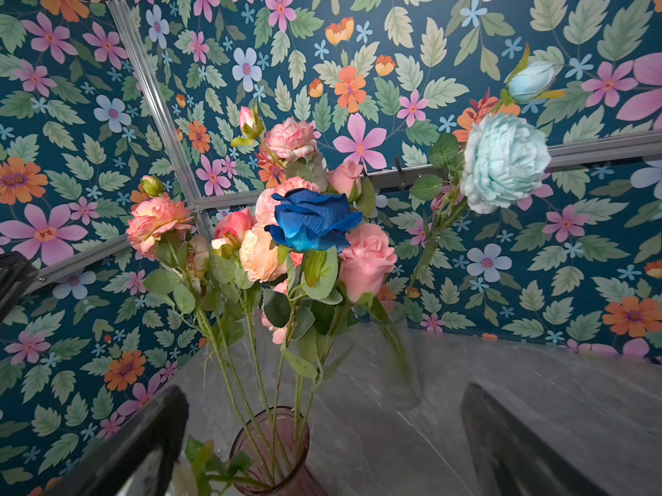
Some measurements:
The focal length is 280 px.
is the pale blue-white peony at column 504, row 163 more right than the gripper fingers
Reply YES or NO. YES
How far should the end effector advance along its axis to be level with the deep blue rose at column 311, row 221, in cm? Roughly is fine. ~11 cm
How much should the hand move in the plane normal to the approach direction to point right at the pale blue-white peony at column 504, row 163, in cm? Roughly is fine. right 15 cm / up 4 cm
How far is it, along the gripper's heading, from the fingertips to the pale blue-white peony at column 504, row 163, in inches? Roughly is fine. ~6 in
